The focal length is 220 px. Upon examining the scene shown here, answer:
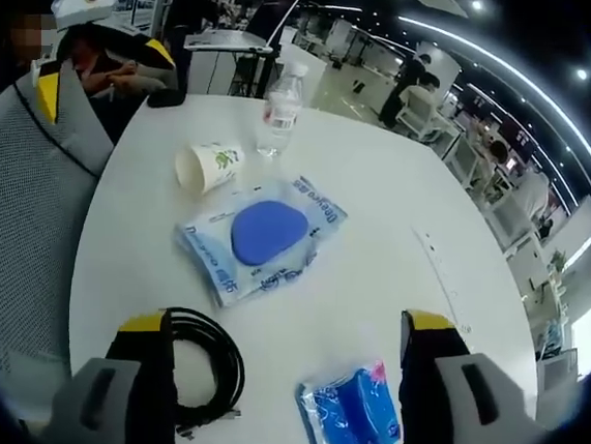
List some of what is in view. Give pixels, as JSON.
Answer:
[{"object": "blue tissue pack", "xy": [353, 420]}, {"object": "coiled cable", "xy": [205, 363]}]

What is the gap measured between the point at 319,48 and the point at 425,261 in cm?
597.7

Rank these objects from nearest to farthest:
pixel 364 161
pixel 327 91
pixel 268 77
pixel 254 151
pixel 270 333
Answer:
pixel 270 333, pixel 254 151, pixel 364 161, pixel 268 77, pixel 327 91

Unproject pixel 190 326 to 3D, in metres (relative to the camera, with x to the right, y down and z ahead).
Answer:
(-0.098, 0.099, 0.172)

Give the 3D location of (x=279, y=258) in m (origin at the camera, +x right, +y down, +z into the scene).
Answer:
(-0.018, 0.043, 0.258)

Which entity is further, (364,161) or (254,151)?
(364,161)

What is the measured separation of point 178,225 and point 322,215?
19.6cm

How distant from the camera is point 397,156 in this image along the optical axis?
0.625 m

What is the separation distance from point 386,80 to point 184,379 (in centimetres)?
488.7

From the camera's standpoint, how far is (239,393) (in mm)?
145

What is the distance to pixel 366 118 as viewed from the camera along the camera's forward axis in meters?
3.276

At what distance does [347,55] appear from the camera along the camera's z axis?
170.93 inches

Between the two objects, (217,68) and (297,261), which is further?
(217,68)

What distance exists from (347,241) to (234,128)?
0.317 m

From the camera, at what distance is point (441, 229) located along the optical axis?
0.456m

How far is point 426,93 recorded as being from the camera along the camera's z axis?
2.000 meters

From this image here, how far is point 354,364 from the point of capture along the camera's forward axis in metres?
0.208

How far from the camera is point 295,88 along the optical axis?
0.298 m
